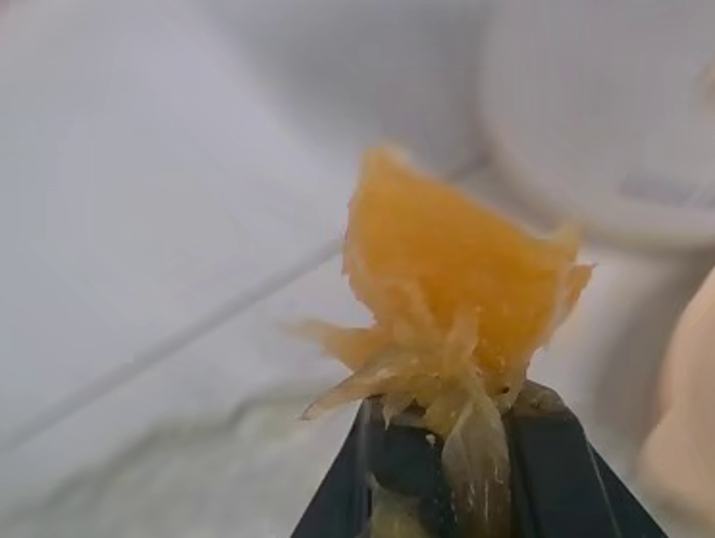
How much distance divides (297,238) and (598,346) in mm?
109

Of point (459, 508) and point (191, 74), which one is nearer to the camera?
point (459, 508)

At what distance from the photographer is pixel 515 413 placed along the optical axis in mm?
78

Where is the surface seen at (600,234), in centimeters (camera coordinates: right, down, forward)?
(8.3, -1.2, 26.1)

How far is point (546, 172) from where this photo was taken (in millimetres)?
253

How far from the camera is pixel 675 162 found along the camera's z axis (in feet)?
0.767

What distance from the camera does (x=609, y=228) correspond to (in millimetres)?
257

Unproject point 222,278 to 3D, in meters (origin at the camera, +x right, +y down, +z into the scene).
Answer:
(-0.045, 0.004, 0.256)

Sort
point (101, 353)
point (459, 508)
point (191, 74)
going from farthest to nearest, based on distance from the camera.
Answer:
point (191, 74)
point (101, 353)
point (459, 508)

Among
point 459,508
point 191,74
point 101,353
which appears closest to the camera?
point 459,508

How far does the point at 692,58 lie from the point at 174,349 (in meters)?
0.174

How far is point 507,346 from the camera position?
7.6 cm

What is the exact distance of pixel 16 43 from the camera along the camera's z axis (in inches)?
12.41

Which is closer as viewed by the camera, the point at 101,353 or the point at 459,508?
the point at 459,508

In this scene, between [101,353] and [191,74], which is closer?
[101,353]

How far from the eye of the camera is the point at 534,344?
0.252ft

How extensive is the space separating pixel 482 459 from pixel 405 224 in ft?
0.084

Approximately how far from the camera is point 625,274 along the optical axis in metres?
0.266

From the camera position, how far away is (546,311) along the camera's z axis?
77 millimetres

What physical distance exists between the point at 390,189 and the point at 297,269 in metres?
0.180

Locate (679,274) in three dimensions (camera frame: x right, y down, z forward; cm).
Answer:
(11.3, 0.2, 26.4)
